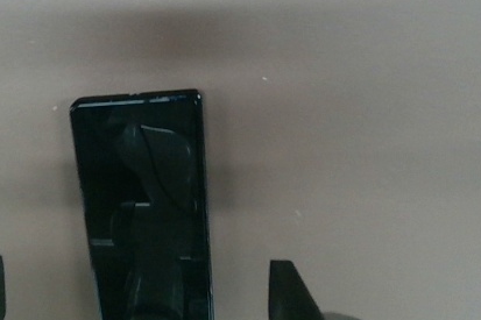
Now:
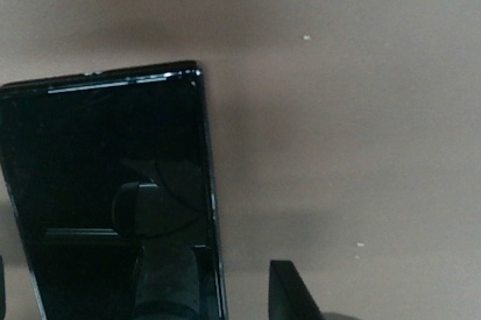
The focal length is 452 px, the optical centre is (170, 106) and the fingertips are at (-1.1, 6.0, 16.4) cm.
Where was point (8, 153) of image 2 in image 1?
[79, 143]
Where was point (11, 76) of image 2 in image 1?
[69, 84]
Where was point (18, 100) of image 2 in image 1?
[89, 108]
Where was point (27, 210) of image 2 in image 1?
[87, 179]
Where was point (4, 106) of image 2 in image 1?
[80, 112]
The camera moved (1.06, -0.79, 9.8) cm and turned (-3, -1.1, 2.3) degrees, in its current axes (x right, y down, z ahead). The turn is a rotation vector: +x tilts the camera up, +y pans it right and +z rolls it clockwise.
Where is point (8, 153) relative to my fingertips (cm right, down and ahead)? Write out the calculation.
Match in image 1: (79, 143)
Lens distortion: small
Corrected for the turn = (79, 143) rotated by (3, 1.1, -2.3) degrees = (89, 123)
Disparity in x = 89 − 8 = 81 px
Pixels from centre = 89 − 170 = -81 px
Depth = (focal length × move right − pixels from centre × move ahead) ÷ disparity = (452 × 1.06 − (-81) × 9.8) ÷ 81 = (479.12 − (-793.8)) ÷ 81 = 1272.92 ÷ 81 = 15.7 cm
Right of the camera = (x − centre x) × depth ÷ focal length = (8 − 170) × 15.7 ÷ 452 = -5.6 cm
Down from the camera = (y − centre y) × depth ÷ focal length = (153 − 106) × 15.7 ÷ 452 = 1.6 cm
Offset = (right, down, depth) − fingertips = (-5.6, 1.6, 15.7) − (-1.1, 6.0, 16.4) = (-4.5, -4.4, -0.7) cm
Between the fingers? no
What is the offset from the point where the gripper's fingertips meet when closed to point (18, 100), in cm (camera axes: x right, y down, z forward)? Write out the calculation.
Match in image 1: (89, 108)
Lens distortion: small
Corrected for the turn = (89, 108) rotated by (3, 1.1, -2.3) degrees = (98, 87)
Disparity in x = 98 − 18 = 80 px
Pixels from centre = 98 − 170 = -72 px
Depth = (focal length × move right − pixels from centre × move ahead) ÷ disparity = (452 × 1.06 − (-72) × 9.8) ÷ 80 = (479.12 − (-705.6)) ÷ 80 = 1184.72 ÷ 80 = 14.8 cm
Right of the camera = (x − centre x) × depth ÷ focal length = (18 − 170) × 14.8 ÷ 452 = -5.0 cm
Down from the camera = (y − centre y) × depth ÷ focal length = (100 − 106) × 14.8 ÷ 452 = -0.2 cm
Offset = (right, down, depth) − fingertips = (-5.0, -0.2, 14.8) − (-1.1, 6.0, 16.4) = (-3.9, -6.2, -1.6) cm
Between the fingers? no
